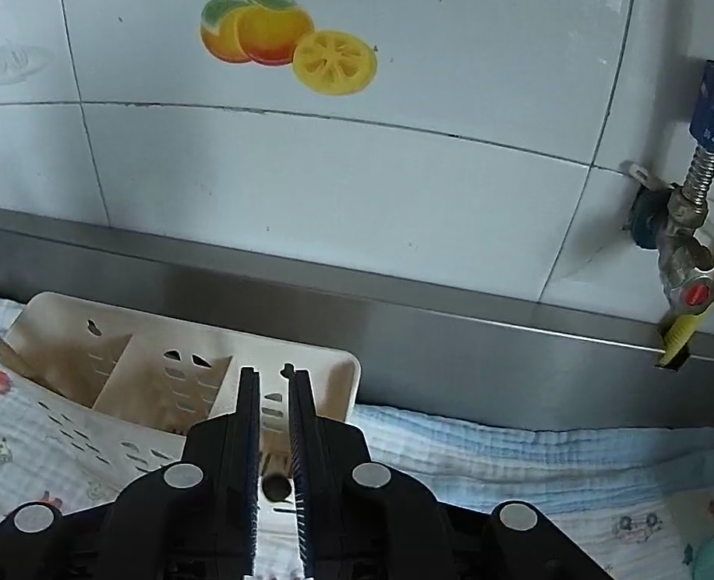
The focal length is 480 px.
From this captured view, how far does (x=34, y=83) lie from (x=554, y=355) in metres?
0.419

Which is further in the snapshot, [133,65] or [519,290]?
[519,290]

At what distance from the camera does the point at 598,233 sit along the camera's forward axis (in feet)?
0.922

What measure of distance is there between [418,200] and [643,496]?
0.316 metres

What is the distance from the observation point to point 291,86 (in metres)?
0.250

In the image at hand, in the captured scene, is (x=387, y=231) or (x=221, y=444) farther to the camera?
(x=387, y=231)

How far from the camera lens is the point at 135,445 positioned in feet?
0.713

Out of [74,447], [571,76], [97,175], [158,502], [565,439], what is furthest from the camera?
[565,439]

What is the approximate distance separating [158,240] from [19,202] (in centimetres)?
15.2

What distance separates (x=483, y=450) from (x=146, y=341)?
0.267 m

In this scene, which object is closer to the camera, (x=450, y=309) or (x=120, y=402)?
(x=120, y=402)

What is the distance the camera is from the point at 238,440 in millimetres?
91

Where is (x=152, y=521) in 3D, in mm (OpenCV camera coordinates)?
(-29, 36, 62)

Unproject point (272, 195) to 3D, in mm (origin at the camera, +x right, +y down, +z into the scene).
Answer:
(-54, -61, 303)

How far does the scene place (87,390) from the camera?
10.61 inches

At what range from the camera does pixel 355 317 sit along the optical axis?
33.0 centimetres

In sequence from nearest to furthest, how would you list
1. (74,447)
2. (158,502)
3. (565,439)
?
(158,502)
(74,447)
(565,439)

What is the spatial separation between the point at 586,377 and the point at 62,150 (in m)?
0.430

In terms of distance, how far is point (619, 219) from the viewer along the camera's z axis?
0.271 metres

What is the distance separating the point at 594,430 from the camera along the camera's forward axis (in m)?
0.370

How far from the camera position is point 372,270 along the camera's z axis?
33.2 cm

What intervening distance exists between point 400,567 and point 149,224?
334mm

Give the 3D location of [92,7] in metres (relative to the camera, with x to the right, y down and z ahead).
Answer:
(-0.154, -0.173, 0.222)
